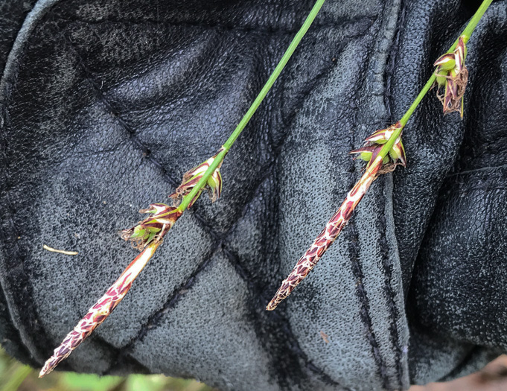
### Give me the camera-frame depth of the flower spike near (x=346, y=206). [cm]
approx. 7.1 cm

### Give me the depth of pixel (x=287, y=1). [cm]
approx. 9.0 cm

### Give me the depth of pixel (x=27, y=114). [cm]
approx. 8.2 cm

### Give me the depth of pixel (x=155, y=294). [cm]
approx. 9.1 cm

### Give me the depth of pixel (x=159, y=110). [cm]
approx. 8.9 cm

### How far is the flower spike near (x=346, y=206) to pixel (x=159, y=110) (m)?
approx. 0.031 m

